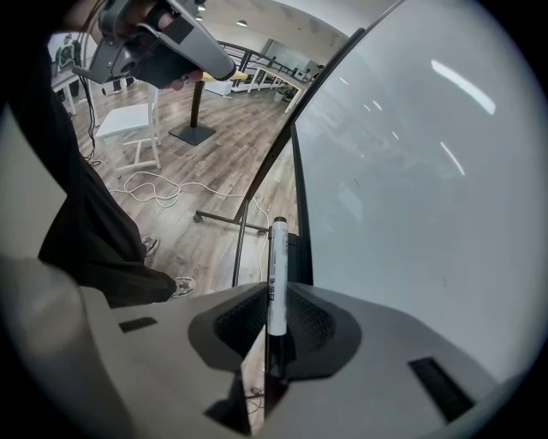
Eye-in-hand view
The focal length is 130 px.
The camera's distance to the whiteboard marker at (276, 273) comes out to 11.5 cm.
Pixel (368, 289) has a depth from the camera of 7.0 cm.
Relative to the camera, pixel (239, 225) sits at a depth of 100.0 cm.
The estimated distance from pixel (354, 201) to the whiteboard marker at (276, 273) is 9.3 cm.
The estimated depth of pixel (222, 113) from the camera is 147.4 cm.
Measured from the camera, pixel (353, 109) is 11.7 cm away.
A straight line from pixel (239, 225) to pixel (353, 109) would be 98.2 cm long.
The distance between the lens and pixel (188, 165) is 97.4 cm.
